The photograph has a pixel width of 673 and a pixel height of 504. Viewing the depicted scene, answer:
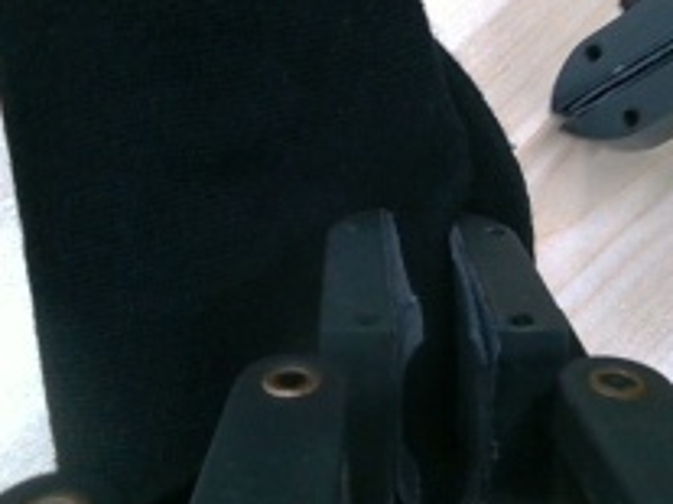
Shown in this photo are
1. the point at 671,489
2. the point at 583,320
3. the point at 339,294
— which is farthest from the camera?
the point at 583,320

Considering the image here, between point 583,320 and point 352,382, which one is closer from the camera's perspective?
point 352,382

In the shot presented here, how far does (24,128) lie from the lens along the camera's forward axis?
9.2cm

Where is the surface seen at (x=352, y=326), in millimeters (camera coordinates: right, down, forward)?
(2, 8, 77)

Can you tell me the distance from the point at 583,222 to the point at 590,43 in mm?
35

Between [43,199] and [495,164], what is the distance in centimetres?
7.2

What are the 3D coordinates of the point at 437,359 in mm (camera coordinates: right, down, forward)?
(14, 14, 96)

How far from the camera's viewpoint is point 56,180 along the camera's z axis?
0.303 feet

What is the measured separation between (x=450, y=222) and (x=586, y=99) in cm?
4.8

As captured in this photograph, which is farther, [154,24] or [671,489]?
[154,24]

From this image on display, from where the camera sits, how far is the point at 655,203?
146mm

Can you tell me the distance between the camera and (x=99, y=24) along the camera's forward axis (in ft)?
0.289

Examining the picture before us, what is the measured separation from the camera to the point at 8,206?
4.83 inches

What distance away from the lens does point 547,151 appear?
0.144 m

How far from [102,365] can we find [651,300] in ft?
0.349

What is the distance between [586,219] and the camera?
0.468 feet

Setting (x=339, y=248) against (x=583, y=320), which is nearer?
(x=339, y=248)

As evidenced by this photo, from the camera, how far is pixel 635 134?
5.16 inches

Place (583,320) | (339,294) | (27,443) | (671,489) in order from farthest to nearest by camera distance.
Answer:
(583,320)
(27,443)
(339,294)
(671,489)

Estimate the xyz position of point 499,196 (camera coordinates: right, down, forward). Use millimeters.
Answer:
(27, -9, 119)

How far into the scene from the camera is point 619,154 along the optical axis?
14.6 centimetres
